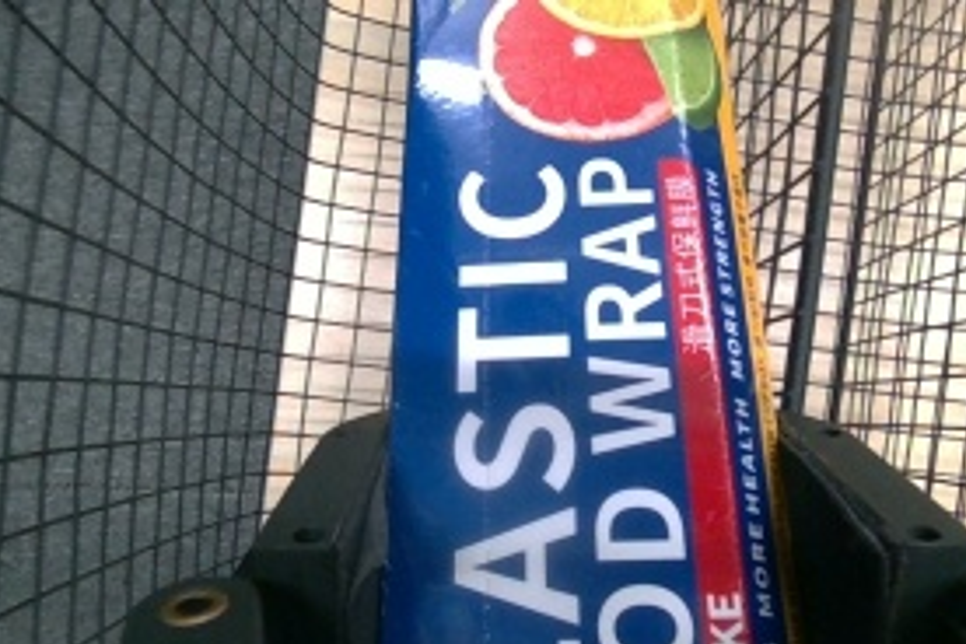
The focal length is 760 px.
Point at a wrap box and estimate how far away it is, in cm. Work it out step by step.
Position in the image: (586, 456)
Edge pixels: (393, 420), (775, 420)
Size in the image = 775 - 393 = 382 px
Real size ≈ 4.3 cm
Distance from the camera = focal length · real size / size in the image = 760 · 4.3 / 382 = 8.6 cm
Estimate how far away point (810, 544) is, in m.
0.08
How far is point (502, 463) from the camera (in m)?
0.08
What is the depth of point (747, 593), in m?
0.08
